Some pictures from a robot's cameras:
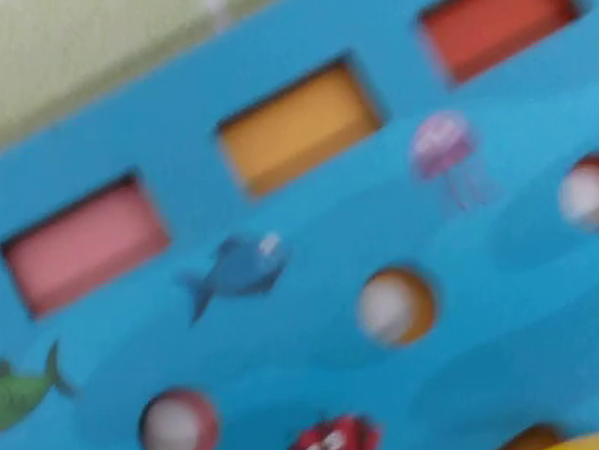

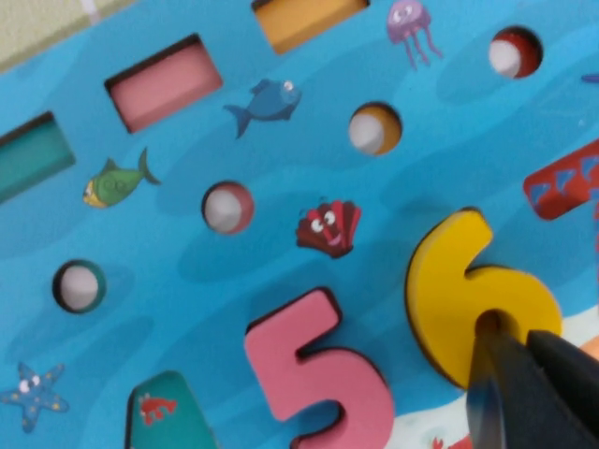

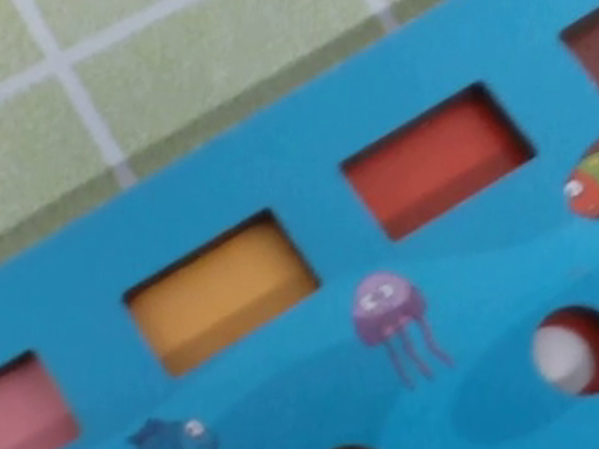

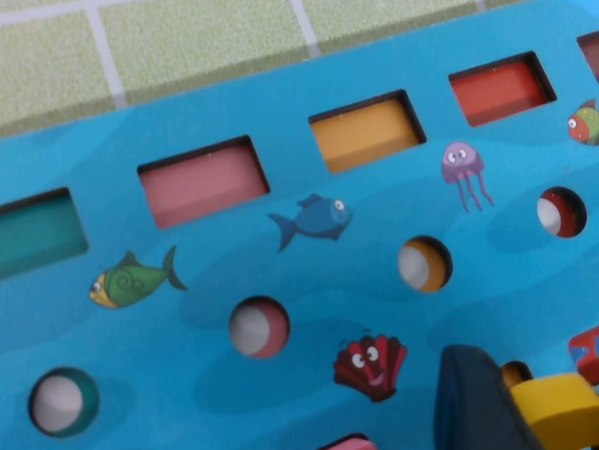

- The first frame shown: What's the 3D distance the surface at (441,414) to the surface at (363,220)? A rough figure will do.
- My estimate is 3cm.
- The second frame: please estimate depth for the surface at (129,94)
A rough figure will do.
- Around 14cm.
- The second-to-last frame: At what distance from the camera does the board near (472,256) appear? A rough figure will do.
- About 16cm from the camera.
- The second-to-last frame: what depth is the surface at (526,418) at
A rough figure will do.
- Around 16cm.
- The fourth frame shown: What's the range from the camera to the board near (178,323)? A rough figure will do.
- Somewhere near 12cm.
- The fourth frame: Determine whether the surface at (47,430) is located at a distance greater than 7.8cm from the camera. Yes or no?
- yes
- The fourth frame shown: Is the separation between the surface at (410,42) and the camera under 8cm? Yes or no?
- no
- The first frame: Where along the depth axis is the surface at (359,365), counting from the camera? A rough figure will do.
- Looks like 15cm.
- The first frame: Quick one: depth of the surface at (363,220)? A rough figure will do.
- Around 15cm.
